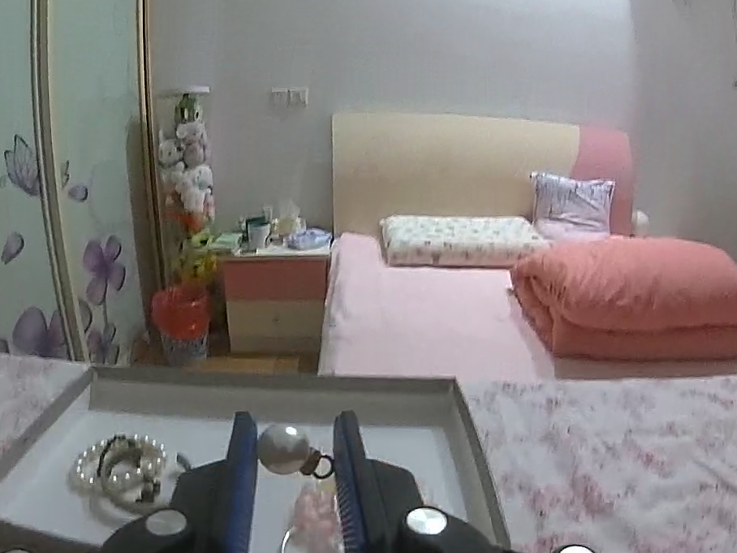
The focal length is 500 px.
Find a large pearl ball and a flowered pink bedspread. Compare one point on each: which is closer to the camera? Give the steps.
Large pearl ball: at (282, 445), depth ≈ 12.1 cm
Flowered pink bedspread: at (687, 507), depth ≈ 25.3 cm
Depths: 12.1 < 25.3
Closer to the camera: large pearl ball
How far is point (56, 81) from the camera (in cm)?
146.2
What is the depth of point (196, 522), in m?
0.081
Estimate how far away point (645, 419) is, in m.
0.363
